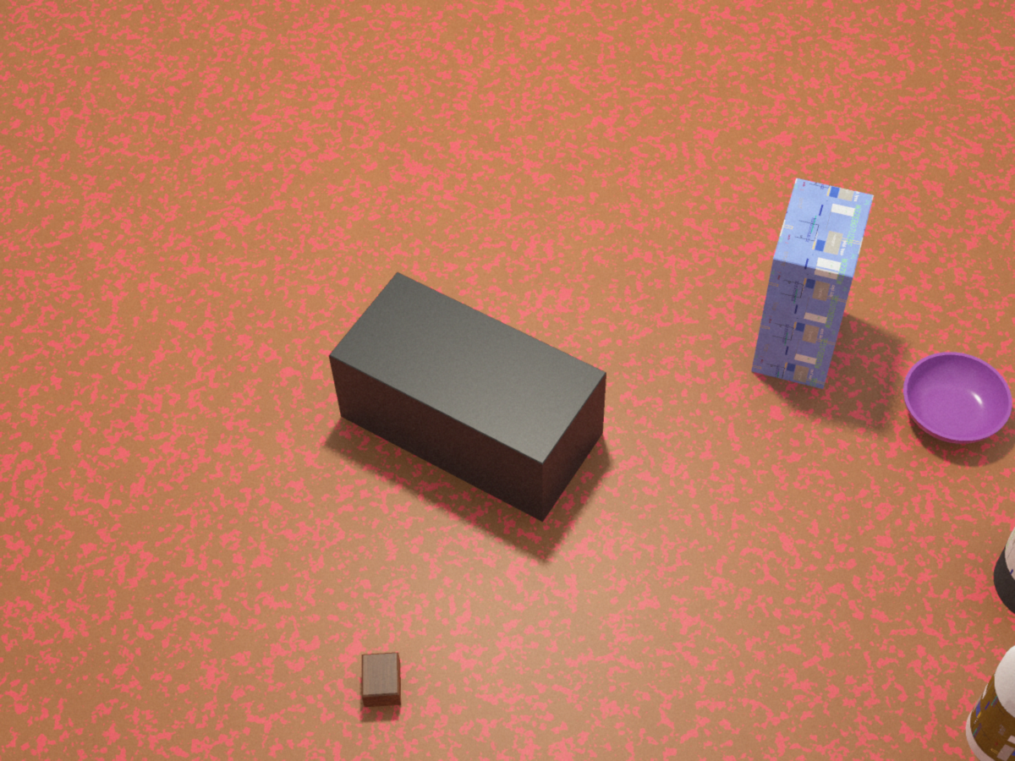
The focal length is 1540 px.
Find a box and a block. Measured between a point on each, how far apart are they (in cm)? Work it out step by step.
Box: at (810, 281), depth ≈ 126.5 cm
Block: at (381, 679), depth ≈ 120.5 cm
Gap in the image plane ≈ 47.0 cm
Depth gap = 126.5 − 120.5 = 6.0 cm
Distance = √(gap in the image plane² + depth gap²) = √(47.0² + 6.0²) = 47.4 cm
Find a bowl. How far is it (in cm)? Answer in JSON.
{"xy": [957, 397], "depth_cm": 136.5}
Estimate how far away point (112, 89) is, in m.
1.608
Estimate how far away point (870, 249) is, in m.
1.467
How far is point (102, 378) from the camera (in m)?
1.400
